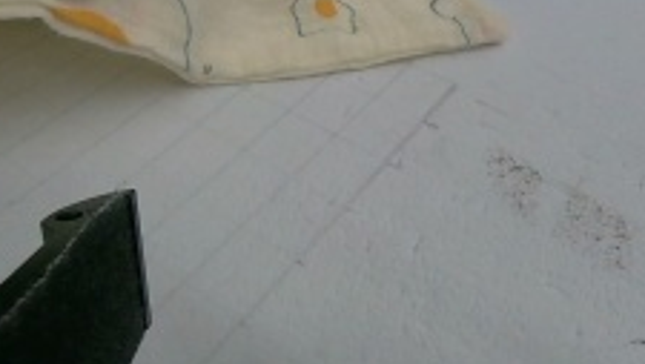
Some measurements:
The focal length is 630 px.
Please tell me the depth of the spot at (x=626, y=167) as seen from the camera.
=> 20.1 centimeters
How far into the scene is the spot at (x=316, y=353), counting from the camera?
=> 15.4 centimeters
How far apart, point to point, are the spot at (x=379, y=336) and the spot at (x=333, y=288)?
=> 1.8 centimeters
Checking: how far is the spot at (x=483, y=210) from my camera right now?
=> 18.7 centimeters
Which is at less depth: the spot at (x=379, y=336) or the spot at (x=514, y=190)?
=> the spot at (x=379, y=336)
When you look at this photo, can you tell me which of the two, the spot at (x=268, y=118) or the spot at (x=333, y=288), is positioned farther away from the camera that took it?
=> the spot at (x=268, y=118)
